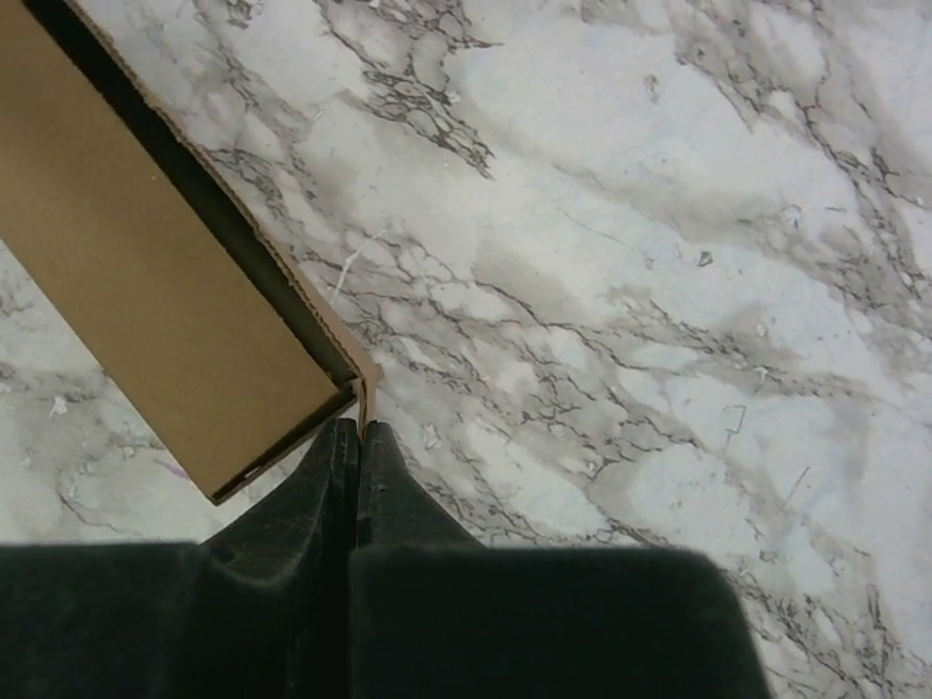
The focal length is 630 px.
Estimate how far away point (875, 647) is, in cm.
28.7
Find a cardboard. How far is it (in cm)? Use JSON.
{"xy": [229, 353], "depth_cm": 17.0}
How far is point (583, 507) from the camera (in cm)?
28.0
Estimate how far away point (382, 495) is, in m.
0.10
